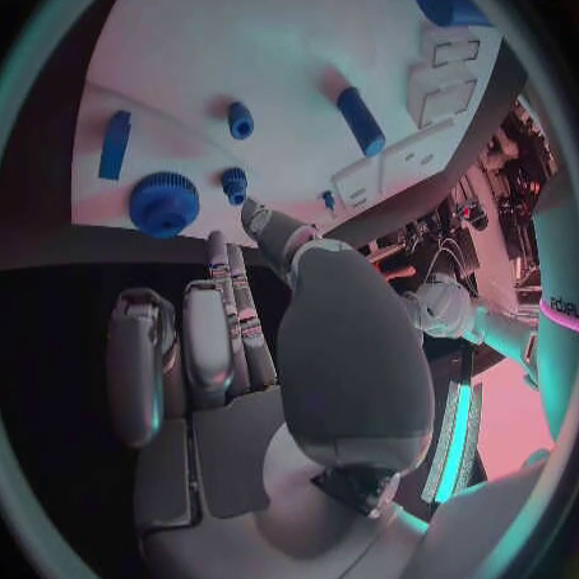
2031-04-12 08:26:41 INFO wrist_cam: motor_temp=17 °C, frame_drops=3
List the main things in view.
Robotic hand, pale board, blue parts, background clutter, glowing light strip

depth check: the spot at pixel (309, 193) beyond the blue gear at (163, 202)?
Yes

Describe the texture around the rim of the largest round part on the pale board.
Its rim is lined with small, evenly spaced teeth or ridges.

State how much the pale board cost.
Can't tell its price from the photo

Estimate the camera's range to the spot at pixel (158, 186).
0.094 m

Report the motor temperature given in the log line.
The log line gives a motor temperature of 17 °C.

